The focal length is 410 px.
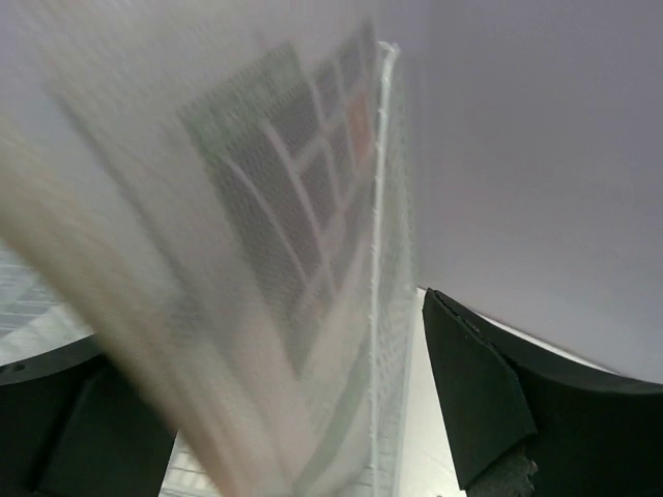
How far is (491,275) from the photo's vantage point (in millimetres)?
371

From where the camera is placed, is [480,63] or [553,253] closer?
[480,63]

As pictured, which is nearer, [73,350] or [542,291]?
[73,350]

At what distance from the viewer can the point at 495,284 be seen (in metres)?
0.372

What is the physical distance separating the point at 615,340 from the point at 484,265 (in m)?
0.116

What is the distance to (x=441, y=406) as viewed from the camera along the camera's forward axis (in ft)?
0.421

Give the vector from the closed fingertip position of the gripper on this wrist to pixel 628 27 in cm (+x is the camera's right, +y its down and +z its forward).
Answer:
(16.1, -13.5, 6.0)

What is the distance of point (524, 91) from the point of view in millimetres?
262

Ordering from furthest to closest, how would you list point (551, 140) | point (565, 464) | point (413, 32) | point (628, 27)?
point (413, 32)
point (551, 140)
point (628, 27)
point (565, 464)

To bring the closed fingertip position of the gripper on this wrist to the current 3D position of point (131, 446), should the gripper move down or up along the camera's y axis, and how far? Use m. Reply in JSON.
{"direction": "down", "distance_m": 0.029}

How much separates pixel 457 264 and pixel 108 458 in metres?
0.353

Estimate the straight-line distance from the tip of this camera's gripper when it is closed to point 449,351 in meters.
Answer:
0.052

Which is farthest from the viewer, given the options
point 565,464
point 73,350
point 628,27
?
point 628,27

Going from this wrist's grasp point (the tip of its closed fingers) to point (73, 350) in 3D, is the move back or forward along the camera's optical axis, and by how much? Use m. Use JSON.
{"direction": "back", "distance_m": 0.061}

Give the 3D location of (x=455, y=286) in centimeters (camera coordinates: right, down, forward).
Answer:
(12.5, 3.2, 41.1)

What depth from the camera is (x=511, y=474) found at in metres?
0.080

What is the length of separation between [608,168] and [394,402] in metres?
0.230

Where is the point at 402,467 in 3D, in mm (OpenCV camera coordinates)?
(53, 161, 305)

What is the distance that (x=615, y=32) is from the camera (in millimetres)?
214

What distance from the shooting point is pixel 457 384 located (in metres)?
0.113

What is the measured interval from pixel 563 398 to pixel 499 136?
267mm

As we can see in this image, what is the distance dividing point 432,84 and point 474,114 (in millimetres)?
40

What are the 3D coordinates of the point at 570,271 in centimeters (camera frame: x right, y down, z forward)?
(18.5, 1.3, 31.3)

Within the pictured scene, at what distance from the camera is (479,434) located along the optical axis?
0.319ft

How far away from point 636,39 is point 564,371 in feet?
0.727

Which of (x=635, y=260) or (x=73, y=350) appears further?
(x=635, y=260)

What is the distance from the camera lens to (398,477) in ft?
0.986
